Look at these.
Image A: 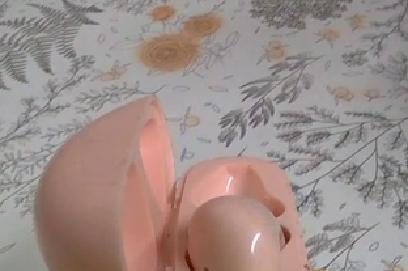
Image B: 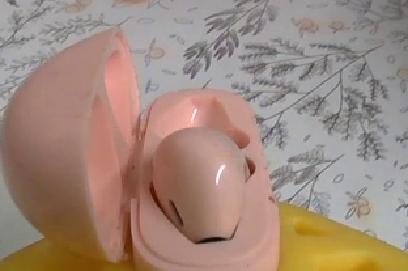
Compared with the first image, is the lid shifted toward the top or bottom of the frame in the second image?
top
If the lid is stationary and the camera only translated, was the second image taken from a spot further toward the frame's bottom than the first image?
yes
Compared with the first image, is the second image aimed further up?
no
